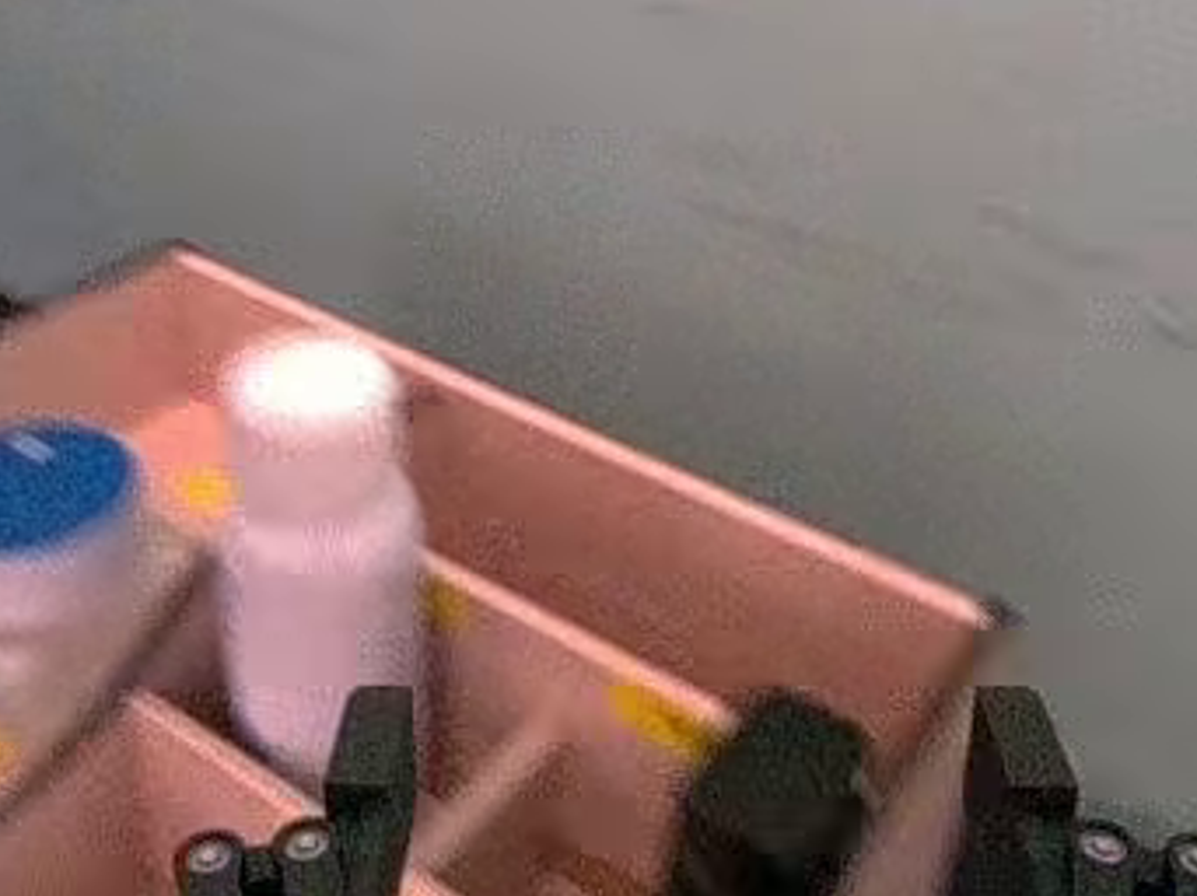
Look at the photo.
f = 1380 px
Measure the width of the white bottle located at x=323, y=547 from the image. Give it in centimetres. 4.2
